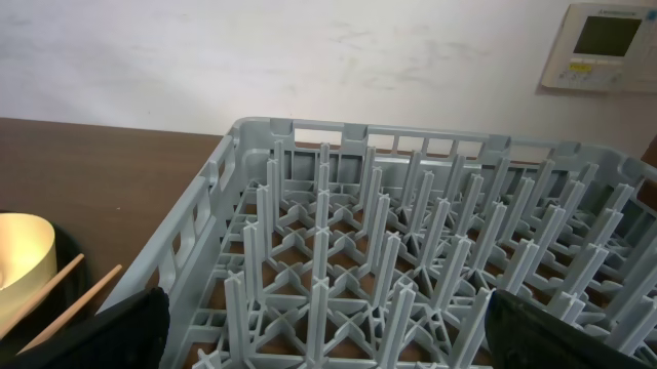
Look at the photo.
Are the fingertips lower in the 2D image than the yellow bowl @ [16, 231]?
yes
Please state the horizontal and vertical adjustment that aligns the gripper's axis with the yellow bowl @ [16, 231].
28.1 cm left, 9.2 cm down
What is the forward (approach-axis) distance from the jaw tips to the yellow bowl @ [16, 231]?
18.0 cm
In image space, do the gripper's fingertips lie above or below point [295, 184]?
below
